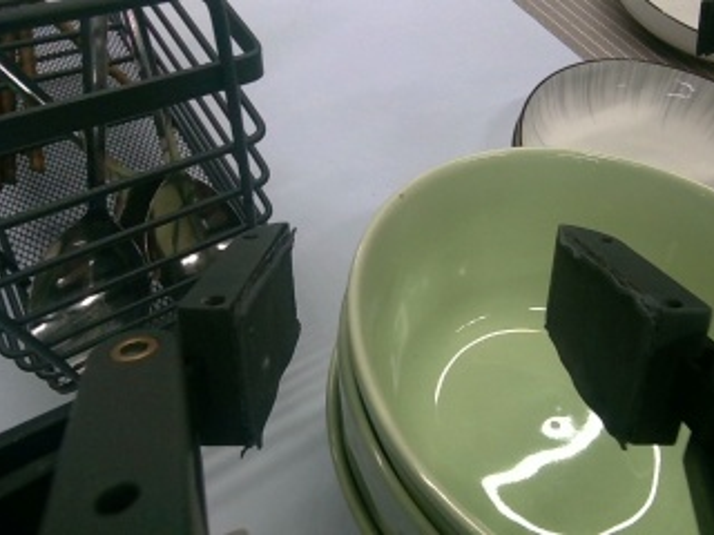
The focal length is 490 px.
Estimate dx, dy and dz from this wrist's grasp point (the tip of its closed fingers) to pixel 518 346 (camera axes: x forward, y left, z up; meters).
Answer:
(0.056, -0.040, -0.021)

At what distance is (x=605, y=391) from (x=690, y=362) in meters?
0.016

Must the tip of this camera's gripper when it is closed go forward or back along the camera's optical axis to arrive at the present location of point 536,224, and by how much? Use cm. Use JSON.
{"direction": "forward", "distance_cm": 4.3}

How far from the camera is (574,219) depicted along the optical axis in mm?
152

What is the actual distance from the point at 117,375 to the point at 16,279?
0.241 feet

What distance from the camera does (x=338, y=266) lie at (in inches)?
9.01

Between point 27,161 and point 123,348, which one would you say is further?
point 27,161

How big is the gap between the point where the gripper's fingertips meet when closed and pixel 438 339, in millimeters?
57

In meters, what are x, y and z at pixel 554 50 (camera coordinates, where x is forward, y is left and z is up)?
(0.341, -0.144, 0.158)

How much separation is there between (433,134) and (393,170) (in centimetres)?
4.0

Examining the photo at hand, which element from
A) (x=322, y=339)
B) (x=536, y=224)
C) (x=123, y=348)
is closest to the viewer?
(x=123, y=348)

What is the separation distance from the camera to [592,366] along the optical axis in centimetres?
8.5

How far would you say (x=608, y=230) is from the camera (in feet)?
0.491

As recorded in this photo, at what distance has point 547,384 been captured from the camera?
16.8 centimetres

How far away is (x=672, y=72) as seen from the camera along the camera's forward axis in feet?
0.891

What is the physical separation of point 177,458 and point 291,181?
213mm

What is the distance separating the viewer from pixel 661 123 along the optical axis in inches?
11.01

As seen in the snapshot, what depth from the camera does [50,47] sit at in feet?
0.893

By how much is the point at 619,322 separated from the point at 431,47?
299 millimetres

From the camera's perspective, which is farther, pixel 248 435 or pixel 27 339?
pixel 27 339

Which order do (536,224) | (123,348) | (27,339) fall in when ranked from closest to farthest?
(123,348) < (27,339) < (536,224)

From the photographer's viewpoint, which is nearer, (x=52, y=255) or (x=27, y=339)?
(x=27, y=339)

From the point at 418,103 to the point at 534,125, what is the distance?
3.01 inches

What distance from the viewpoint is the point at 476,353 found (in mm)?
167

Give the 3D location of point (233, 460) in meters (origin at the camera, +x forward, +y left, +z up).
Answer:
(0.181, 0.045, -0.071)

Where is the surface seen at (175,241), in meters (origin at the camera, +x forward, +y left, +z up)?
(0.170, 0.062, 0.009)

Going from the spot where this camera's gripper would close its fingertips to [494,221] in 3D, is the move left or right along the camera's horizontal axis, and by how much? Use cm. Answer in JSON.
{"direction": "right", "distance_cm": 2.6}
